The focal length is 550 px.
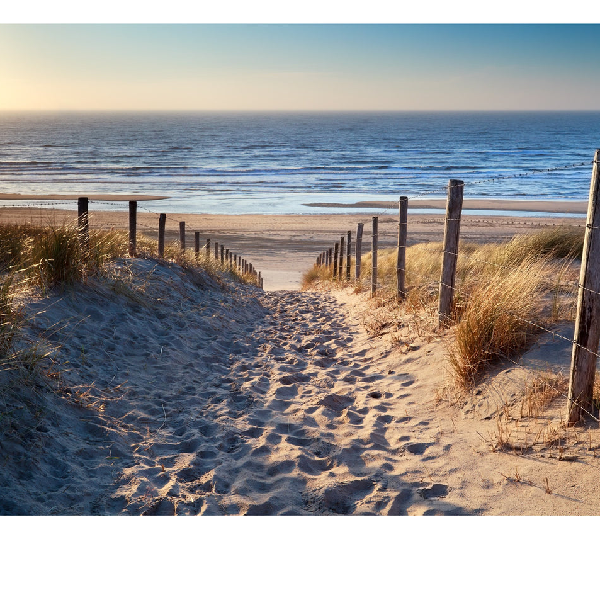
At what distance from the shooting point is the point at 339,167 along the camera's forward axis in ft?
173

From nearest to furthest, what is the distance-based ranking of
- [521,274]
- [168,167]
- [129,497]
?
[129,497], [521,274], [168,167]

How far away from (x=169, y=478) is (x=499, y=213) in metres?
28.8

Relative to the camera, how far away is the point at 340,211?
102ft

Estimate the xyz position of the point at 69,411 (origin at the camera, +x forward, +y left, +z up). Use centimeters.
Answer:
(396, 165, -79)

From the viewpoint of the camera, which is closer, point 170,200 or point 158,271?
point 158,271

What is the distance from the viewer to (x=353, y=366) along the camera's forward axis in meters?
6.00

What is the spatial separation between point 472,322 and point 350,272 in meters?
9.86

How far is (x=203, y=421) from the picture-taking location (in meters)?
4.41

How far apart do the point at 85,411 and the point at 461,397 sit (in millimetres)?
2971

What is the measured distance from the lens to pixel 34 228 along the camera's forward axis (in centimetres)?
814

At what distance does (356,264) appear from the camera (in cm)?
1310

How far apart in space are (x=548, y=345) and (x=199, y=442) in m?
3.02

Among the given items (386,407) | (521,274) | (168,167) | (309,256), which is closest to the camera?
(386,407)

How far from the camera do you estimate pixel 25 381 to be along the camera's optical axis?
150 inches

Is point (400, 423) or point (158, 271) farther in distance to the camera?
point (158, 271)

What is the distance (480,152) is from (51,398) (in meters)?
70.4

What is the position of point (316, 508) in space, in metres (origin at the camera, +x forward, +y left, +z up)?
(3.27, -0.10, -1.21)

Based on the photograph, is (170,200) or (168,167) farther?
(168,167)

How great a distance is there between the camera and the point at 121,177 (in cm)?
4348

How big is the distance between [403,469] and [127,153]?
66930 mm

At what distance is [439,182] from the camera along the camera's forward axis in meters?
41.7

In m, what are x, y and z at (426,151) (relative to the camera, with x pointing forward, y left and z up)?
(67.99, -15.94, 18.73)
